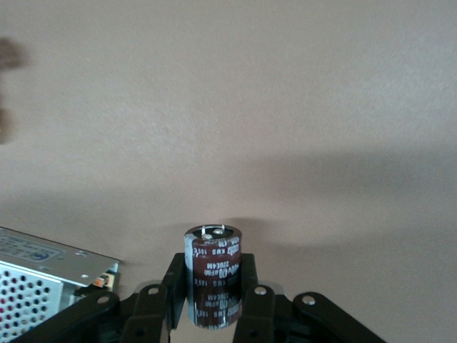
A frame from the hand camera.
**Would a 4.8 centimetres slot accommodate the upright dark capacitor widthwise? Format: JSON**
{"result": true}

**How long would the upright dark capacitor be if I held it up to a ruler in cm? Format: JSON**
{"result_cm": 5.1}

